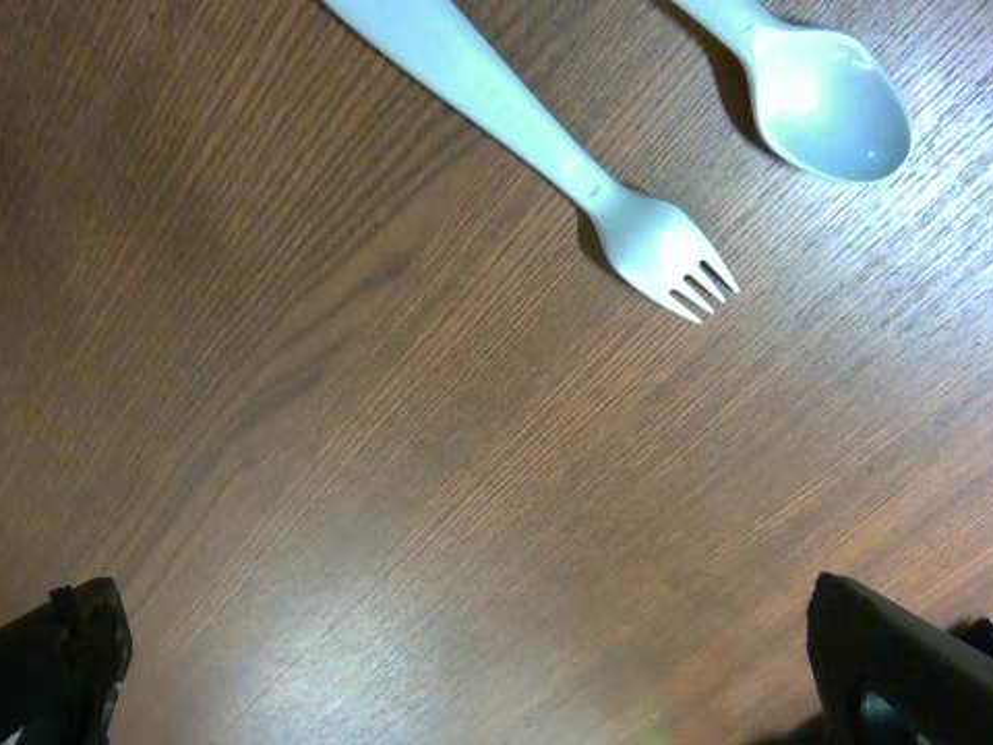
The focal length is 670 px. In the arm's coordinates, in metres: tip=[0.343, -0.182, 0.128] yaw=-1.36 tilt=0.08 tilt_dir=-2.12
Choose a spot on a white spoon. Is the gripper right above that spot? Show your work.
White spoon: pixel (832, 114)
Going straight down, the gripper lands at: (429, 281)
Error right in the image ≈ 0.113 m
Error up in the image ≈ 0.053 m
Image right, in the arm's axes = (cos(yaw), sin(yaw)) = (cos(-1.36), sin(-1.36)) = (0.209, -0.978)
Image up, in the arm's axes = (-sin(yaw), cos(yaw)) = (0.978, 0.209)
Move = error right × image right + error up × image up = 0.113 × (0.209, -0.978) + 0.053 × (0.978, 0.209) = (0.075, -0.099) m
New position = tip + move = (0.343, -0.182) + (0.075, -0.099) = (0.418, -0.281) m
Length of the move = √(0.075² + (-0.099)²) = 0.124 m
Lined up (within 0.02 m)? 0.124 ≥ 0.02, so no
